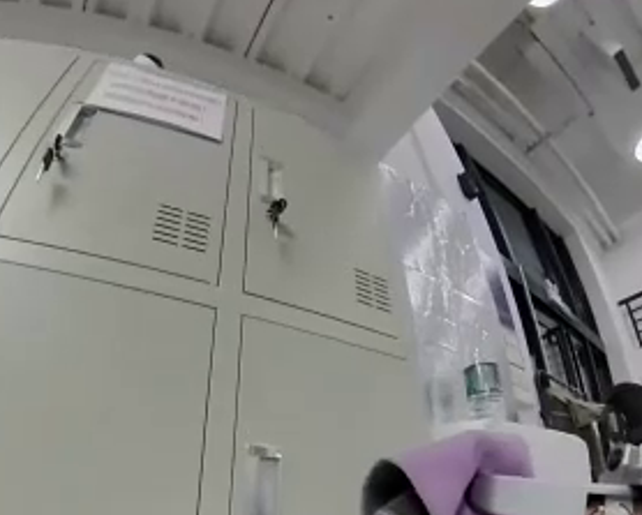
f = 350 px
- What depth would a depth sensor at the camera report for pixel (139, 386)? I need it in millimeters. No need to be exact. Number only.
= 277
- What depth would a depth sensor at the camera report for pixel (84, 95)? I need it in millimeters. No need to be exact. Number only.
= 471
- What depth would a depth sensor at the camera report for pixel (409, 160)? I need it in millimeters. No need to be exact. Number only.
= 2234
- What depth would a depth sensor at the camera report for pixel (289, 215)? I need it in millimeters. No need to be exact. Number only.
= 541
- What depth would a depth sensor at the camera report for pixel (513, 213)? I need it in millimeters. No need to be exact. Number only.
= 4448
